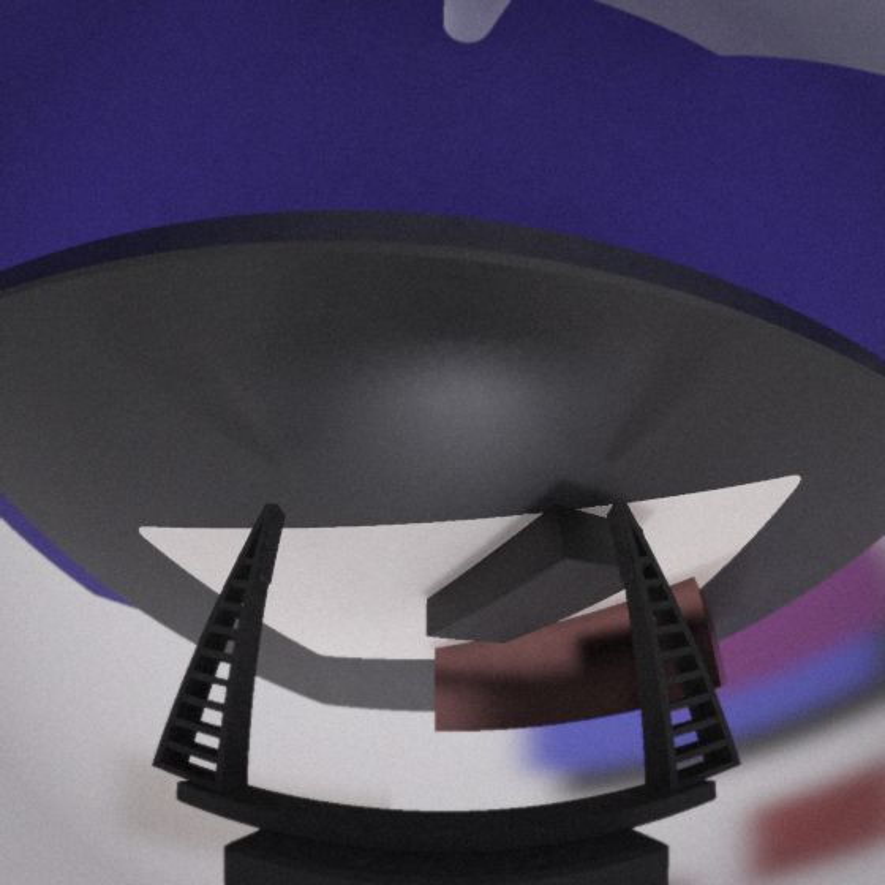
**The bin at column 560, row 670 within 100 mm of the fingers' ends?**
no

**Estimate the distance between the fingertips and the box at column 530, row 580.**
about 49 mm

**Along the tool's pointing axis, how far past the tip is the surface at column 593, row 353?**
about 17 mm

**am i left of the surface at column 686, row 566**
yes

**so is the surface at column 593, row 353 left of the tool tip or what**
no

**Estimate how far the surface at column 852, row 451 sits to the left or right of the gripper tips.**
212 mm to the right

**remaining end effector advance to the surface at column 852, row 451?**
about 16 mm

